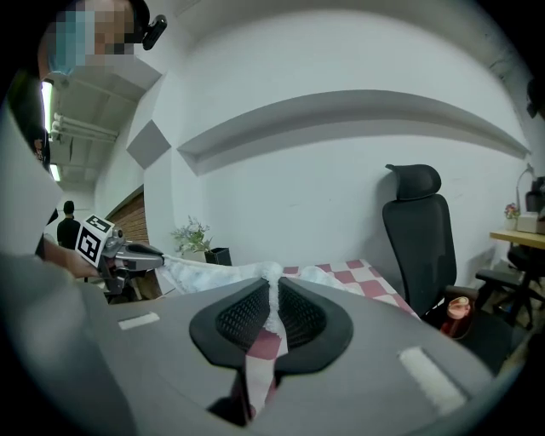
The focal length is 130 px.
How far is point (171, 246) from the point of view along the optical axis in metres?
0.603

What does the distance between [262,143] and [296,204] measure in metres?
0.374

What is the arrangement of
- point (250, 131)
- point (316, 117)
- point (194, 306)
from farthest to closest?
point (250, 131) → point (316, 117) → point (194, 306)

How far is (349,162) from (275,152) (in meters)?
0.367

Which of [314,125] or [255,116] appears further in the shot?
[314,125]

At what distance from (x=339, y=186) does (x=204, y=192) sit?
0.764 metres

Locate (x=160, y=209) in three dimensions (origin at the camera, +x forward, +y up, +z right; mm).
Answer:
(618, 39, -678)

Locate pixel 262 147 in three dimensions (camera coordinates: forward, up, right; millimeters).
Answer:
(630, 360, -59)

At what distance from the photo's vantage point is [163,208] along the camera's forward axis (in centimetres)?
60.6

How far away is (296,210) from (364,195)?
0.329m

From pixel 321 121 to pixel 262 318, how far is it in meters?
0.766

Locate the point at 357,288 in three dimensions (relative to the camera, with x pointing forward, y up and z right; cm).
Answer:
(31.6, -22.0, 25.1)

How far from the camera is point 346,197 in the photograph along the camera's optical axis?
0.545 metres

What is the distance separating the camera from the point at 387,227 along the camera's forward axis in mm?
347

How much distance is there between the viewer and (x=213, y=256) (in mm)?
532

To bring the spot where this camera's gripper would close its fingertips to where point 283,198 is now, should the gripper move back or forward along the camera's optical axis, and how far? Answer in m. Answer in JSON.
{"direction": "forward", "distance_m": 0.513}

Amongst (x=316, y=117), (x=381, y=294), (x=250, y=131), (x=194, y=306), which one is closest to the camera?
(x=194, y=306)

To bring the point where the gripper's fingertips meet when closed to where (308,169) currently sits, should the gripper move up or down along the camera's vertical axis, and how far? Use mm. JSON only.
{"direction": "up", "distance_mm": 272}

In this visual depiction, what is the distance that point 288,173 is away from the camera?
0.606 metres

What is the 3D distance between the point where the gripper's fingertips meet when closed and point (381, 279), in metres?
0.436

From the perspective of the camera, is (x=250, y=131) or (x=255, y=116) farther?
(x=250, y=131)

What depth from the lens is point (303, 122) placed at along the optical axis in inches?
22.27

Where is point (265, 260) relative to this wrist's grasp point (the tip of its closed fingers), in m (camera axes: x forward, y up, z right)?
(0.554, -0.185, -0.039)

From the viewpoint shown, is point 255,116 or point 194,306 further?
point 255,116

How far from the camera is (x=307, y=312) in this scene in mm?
62

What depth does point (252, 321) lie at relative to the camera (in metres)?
0.073

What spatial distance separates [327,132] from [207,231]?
880 millimetres
